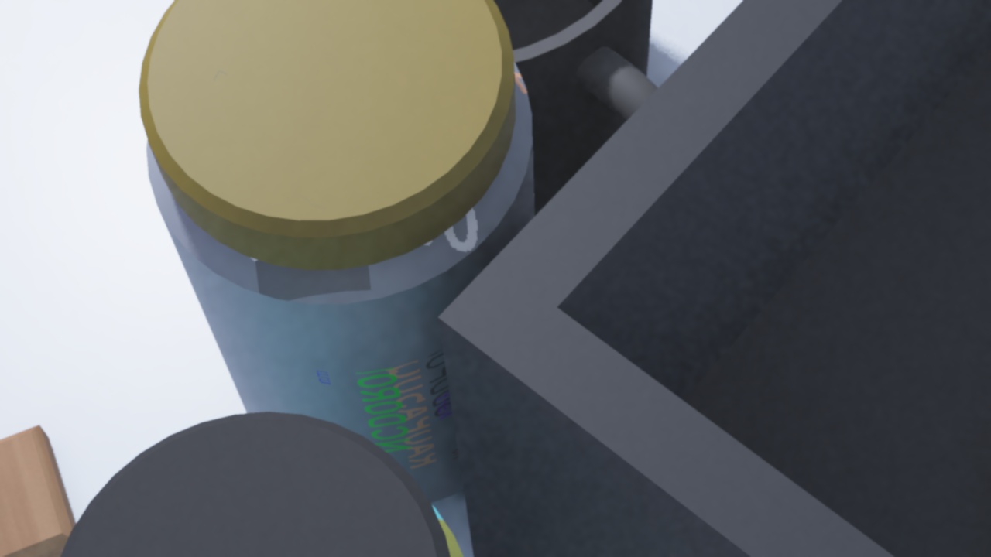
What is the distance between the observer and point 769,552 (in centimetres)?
23.8

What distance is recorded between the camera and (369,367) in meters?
0.296

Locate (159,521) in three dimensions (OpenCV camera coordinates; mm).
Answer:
(-50, 36, 243)

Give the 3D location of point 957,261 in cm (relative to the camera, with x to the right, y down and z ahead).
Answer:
(11.0, -0.4, 39.0)

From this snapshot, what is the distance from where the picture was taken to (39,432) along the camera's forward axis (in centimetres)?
37.0

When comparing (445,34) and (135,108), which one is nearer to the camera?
(445,34)

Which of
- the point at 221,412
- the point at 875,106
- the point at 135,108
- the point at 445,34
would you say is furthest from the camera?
the point at 135,108

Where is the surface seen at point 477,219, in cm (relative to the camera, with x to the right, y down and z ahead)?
(-0.3, -1.0, 27.7)

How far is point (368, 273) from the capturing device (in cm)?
27.2

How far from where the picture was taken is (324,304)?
0.274 m

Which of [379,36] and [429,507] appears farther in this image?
[379,36]

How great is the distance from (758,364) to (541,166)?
68mm

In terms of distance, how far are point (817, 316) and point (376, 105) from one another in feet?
0.510

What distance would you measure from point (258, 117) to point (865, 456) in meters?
0.171

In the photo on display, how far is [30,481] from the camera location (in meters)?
0.363

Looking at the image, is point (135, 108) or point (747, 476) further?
point (135, 108)

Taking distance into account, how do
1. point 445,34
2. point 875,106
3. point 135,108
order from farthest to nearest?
point 135,108
point 875,106
point 445,34

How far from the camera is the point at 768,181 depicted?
0.318 meters

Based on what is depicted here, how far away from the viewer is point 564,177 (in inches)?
15.04

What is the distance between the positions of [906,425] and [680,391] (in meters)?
0.052

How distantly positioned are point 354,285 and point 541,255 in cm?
3.3

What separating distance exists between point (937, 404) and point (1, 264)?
8.93 inches

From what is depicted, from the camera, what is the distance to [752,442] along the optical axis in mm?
371
